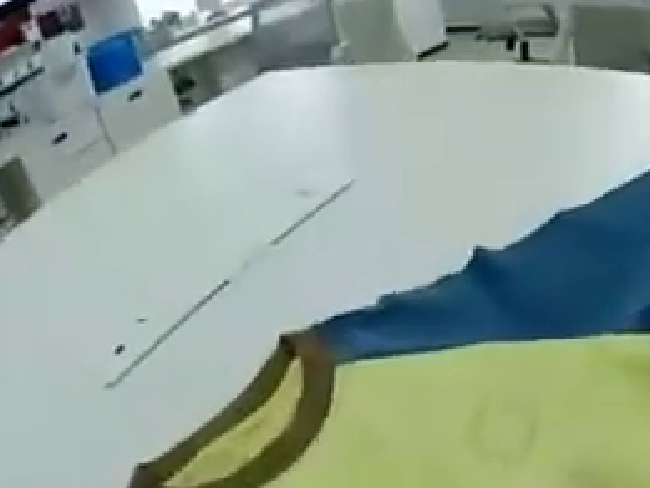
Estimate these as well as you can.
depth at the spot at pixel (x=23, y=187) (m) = 2.111
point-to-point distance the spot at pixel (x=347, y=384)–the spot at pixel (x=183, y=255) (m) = 0.265
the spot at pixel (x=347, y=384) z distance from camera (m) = 0.282
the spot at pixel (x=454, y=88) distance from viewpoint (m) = 0.720
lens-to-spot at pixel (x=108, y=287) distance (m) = 0.488
